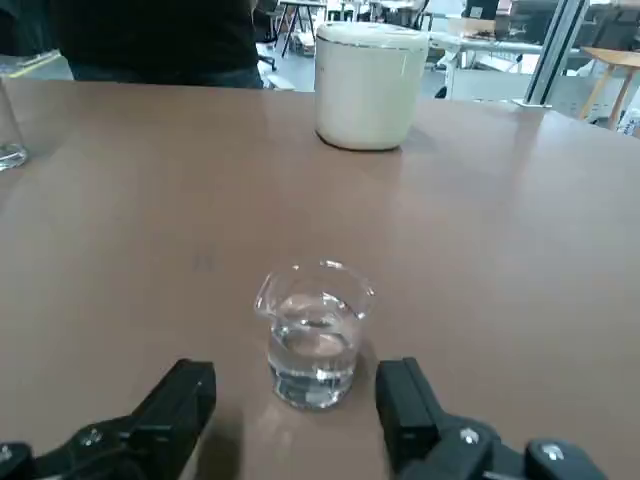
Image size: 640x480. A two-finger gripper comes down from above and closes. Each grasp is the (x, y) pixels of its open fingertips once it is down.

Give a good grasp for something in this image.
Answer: [[267, 337], [366, 350]]

